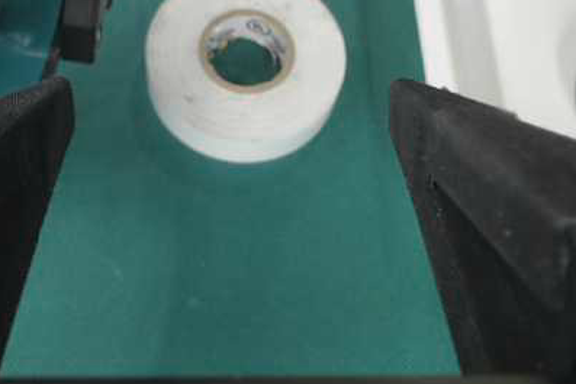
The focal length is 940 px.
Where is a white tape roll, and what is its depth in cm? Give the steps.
Pixel: (229, 122)
Edge pixels: (147, 65), (344, 65)
Size in the image = 344 - 147 = 197 px
True size ~ 7.3 cm
Distance from the camera = focal length * true size / size in the image = 940 * 7.3 / 197 = 34.8 cm
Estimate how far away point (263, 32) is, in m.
0.363
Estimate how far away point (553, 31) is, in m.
0.381
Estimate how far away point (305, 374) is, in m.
0.312
